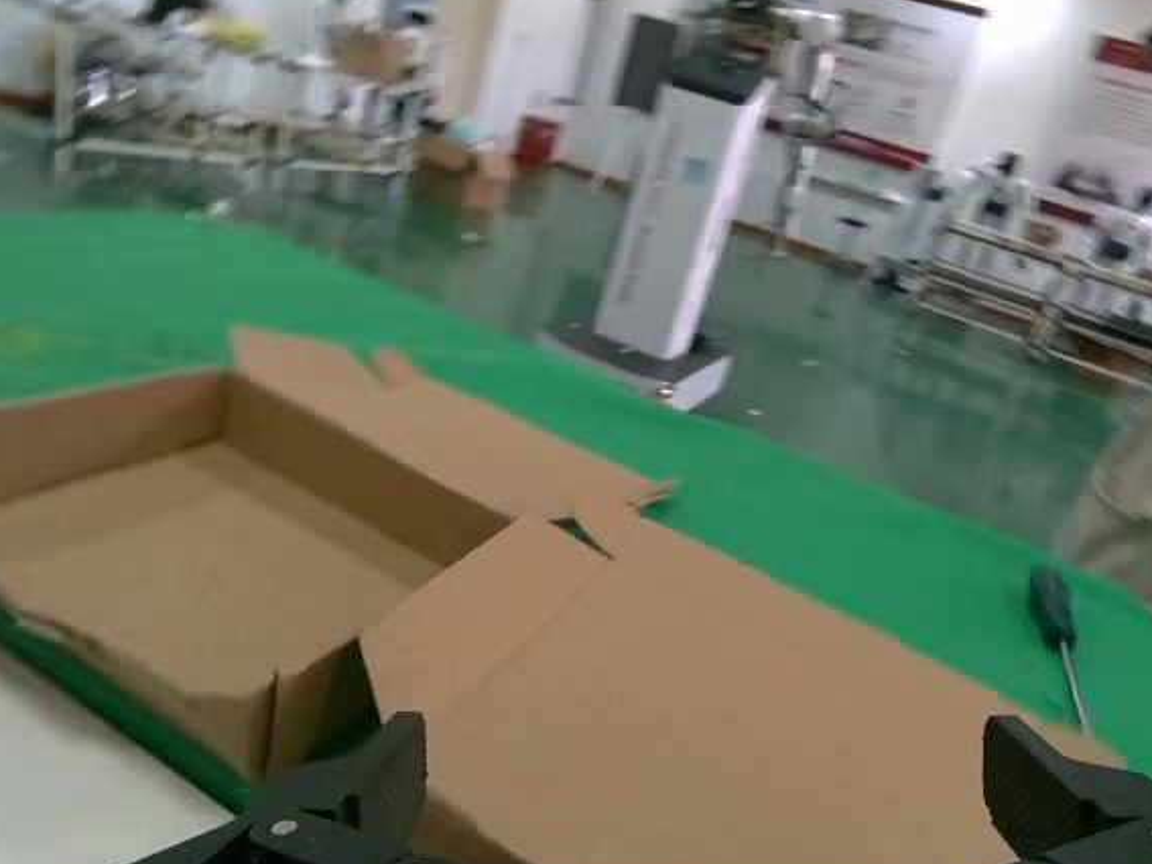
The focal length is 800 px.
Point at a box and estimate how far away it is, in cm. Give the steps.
Pixel: (458, 175)
Opposite edges: (418, 164), (506, 187)
Size in pixels = sqrt((506 - 418)^2 + (187 - 164)^2) = 91 px
Physical size: about 64.0 cm
Depth = focal length * physical size / size in pixels = 800 * 64.0 / 91 = 562.6 cm
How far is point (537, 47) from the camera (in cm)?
637.6
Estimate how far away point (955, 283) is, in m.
5.954
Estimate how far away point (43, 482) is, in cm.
43.1
